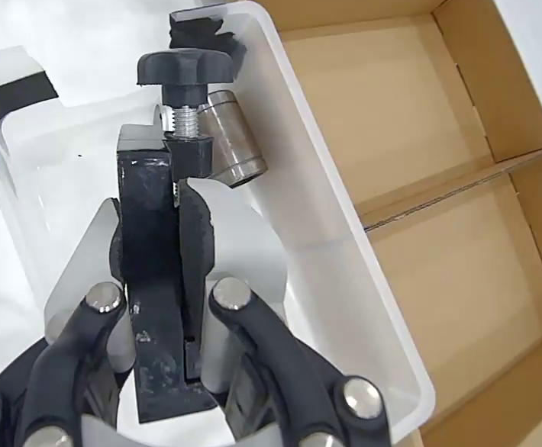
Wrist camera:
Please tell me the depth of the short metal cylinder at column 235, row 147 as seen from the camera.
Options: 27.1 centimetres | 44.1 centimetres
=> 27.1 centimetres
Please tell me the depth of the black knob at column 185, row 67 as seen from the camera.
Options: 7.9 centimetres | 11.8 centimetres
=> 11.8 centimetres
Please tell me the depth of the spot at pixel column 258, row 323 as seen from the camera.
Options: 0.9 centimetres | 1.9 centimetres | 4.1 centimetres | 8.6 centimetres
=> 8.6 centimetres
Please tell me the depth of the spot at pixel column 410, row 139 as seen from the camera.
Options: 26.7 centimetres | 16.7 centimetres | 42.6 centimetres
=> 42.6 centimetres
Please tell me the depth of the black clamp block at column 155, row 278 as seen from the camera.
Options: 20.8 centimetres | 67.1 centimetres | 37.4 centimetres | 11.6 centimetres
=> 11.6 centimetres
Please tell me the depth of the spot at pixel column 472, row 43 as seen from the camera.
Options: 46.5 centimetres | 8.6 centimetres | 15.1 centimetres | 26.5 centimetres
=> 46.5 centimetres
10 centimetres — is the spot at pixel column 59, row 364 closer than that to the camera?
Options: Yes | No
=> Yes
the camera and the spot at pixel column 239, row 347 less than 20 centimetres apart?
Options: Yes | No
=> Yes
